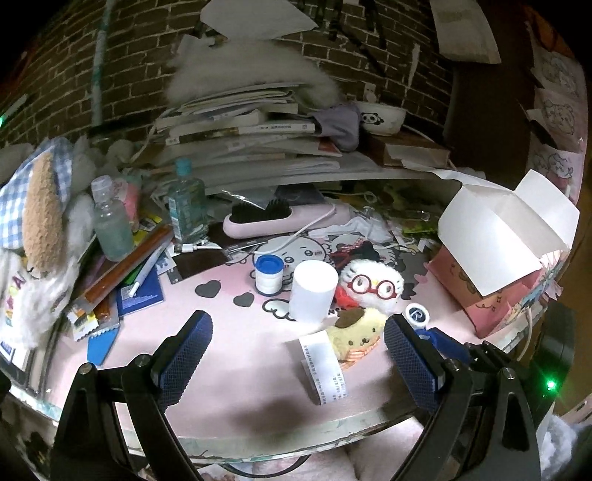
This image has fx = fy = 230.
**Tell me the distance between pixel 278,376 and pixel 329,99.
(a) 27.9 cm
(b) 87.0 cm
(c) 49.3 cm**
(c)

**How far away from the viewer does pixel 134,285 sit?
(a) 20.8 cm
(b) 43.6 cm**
(a)

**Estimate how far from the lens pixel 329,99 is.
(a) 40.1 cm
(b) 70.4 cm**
(a)

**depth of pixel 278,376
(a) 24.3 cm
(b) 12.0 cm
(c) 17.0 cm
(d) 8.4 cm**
(c)

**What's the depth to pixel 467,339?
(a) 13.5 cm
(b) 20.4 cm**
(b)

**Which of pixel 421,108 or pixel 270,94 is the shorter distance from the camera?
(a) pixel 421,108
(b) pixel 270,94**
(b)

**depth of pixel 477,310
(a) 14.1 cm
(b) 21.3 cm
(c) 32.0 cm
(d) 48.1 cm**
(b)

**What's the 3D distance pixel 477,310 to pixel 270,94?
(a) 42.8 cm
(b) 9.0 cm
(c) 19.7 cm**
(a)

